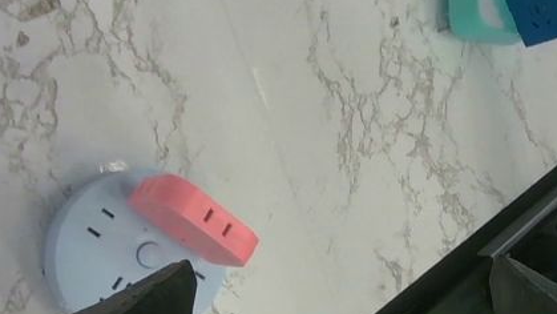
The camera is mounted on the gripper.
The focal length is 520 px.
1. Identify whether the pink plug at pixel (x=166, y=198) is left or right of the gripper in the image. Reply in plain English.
In the photo, the pink plug at pixel (x=166, y=198) is found to the left of the gripper.
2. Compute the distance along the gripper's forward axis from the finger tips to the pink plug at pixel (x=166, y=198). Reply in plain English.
To be level with the pink plug at pixel (x=166, y=198), the gripper must still advance 87 mm.
